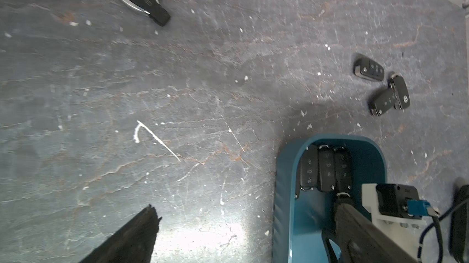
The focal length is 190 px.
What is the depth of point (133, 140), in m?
0.228
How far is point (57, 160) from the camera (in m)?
0.203
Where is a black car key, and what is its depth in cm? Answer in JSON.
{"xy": [368, 68], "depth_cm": 34.2}
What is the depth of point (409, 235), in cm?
19.1
